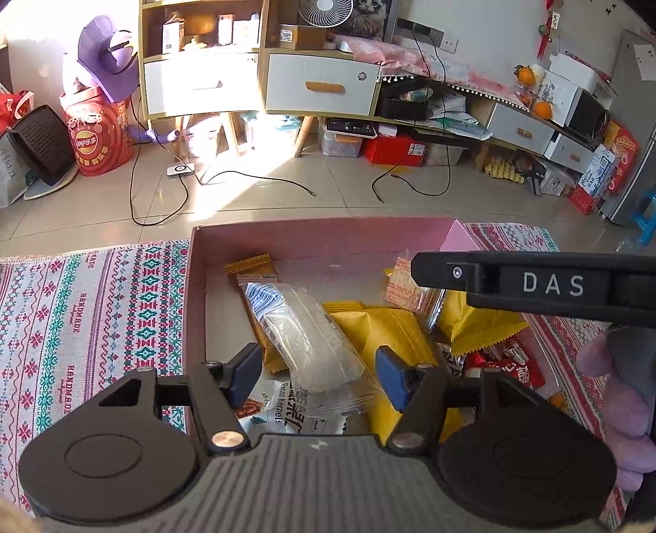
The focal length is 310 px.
camera-to-yellow packs at <381, 328> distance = 180 mm
distance from camera to the surface at <222, 206> = 833 mm
farther of the woven rug at <90, 311> and the surface at <60, 215> = the surface at <60, 215>
distant one of the cabinets at <320, 85>, the surface at <203, 484> = the cabinets at <320, 85>
